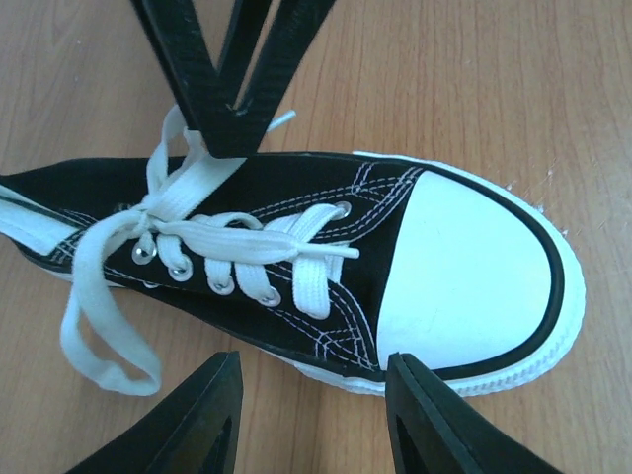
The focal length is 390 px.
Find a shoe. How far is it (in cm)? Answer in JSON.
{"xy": [337, 261], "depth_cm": 12.5}
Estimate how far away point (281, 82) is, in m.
0.111
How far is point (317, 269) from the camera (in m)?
0.120
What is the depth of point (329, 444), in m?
0.148
